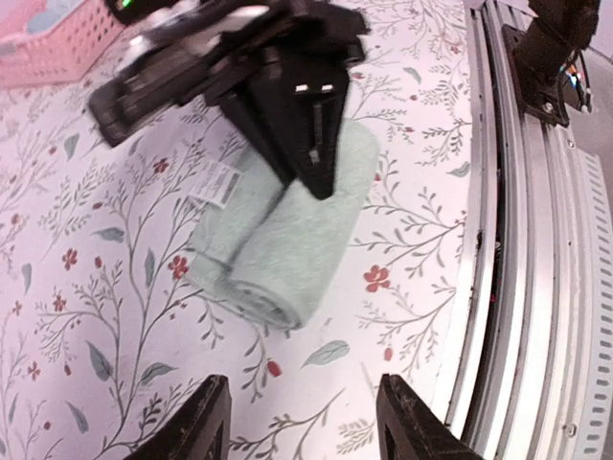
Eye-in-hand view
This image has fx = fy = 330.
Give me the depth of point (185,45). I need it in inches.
about 4.6 in
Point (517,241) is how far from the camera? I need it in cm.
about 21.8 cm
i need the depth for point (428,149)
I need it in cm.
about 25.2 cm
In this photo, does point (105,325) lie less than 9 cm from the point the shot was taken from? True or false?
false
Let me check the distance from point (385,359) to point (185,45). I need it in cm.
about 19.8 cm
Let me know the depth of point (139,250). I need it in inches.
about 8.3 in
